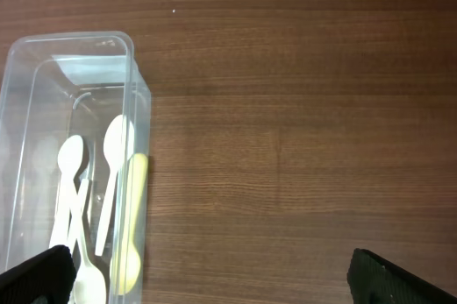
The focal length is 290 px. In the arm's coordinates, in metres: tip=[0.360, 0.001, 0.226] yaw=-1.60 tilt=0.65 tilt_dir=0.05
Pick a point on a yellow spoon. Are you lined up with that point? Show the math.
Yellow spoon: pixel (128, 265)
Going straight down, the gripper lands at: (223, 233)
Gap right in the picture ≈ -0.105 m
Gap up in the picture ≈ -0.036 m
Picture right, in the arm's axes = (cos(yaw), sin(yaw)) = (cos(-1.60), sin(-1.60)) = (-0.029, -1.000)
Picture up, in the arm's axes = (-sin(yaw), cos(yaw)) = (1.000, -0.029)
Move = gap right × picture right + gap up × picture up = -0.105 × (-0.029, -1.000) + (-0.036) × (1.000, -0.029) = (-0.033, 0.106) m
Target = tip + move = (0.360, 0.001) + (-0.033, 0.106) = (0.327, 0.107) m
Distance to move = √((-0.033)² + 0.106²) = 0.111 m
Lined up (within 0.02 m)? 0.111 ≥ 0.02, so no
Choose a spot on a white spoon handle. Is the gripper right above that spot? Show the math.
White spoon handle: pixel (101, 223)
Going straight down, the gripper lands at: (223, 233)
Gap right in the picture ≈ -0.145 m
Gap up in the picture ≈ 0.009 m
Picture right, in the arm's axes = (cos(yaw), sin(yaw)) = (cos(-1.60), sin(-1.60)) = (-0.029, -1.000)
Picture up, in the arm's axes = (-sin(yaw), cos(yaw)) = (1.000, -0.029)
Move = gap right × picture right + gap up × picture up = -0.145 × (-0.029, -1.000) + 0.009 × (1.000, -0.029) = (0.013, 0.145) m
Target = tip + move = (0.360, 0.001) + (0.013, 0.145) = (0.373, 0.146) m
Distance to move = √(0.013² + 0.145²) = 0.146 m
Lined up (within 0.02 m)? 0.146 ≥ 0.02, so no
